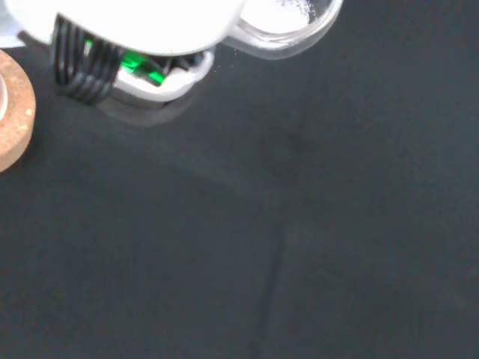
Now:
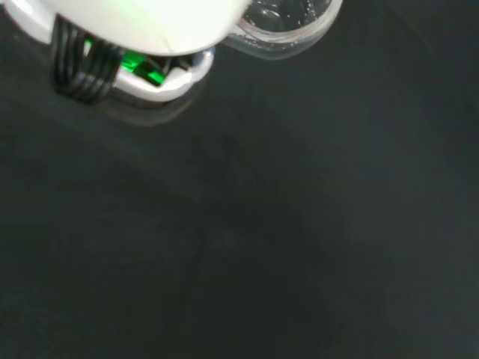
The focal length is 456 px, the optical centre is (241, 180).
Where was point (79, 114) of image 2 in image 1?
[147, 135]
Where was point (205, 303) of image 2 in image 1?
[291, 304]
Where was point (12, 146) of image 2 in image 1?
[90, 173]
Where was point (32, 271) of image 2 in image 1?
[121, 287]
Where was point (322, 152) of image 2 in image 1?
[400, 135]
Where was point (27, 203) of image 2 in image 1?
[109, 223]
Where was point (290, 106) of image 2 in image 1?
[358, 93]
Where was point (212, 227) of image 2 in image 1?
[289, 227]
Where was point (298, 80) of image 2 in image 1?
[363, 64]
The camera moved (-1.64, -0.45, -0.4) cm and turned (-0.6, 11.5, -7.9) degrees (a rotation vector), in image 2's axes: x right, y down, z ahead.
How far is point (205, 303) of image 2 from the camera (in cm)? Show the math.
In image 1: (291, 304)
Lens distortion: small
Corrected for the turn = (291, 304) rotated by (0.6, -11.5, 7.9) degrees = (182, 298)
Parallax in x = 182 - 205 = -23 px
Pixels from centre = 182 - 241 = -59 px
Depth = (focal length * move right - pixels from centre * move ahead) / parallax = (456 * (-1.64) - (-59) * (-0.4)) / (-23) = (-747.84 - 23.6) / (-23) = -771.44 / (-23) = 33.5 cm
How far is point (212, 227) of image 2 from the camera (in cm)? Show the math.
In image 1: (289, 227)
Lens distortion: small
Corrected for the turn = (289, 227) rotated by (0.6, -11.5, 7.9) degrees = (191, 222)
Parallax in x = 191 - 212 = -21 px
Pixels from centre = 191 - 241 = -50 px
Depth = (focal length * move right - pixels from centre * move ahead) / parallax = (456 * (-1.64) - (-50) * (-0.4)) / (-21) = (-747.84 - 20) / (-21) = -767.84 / (-21) = 36.6 cm
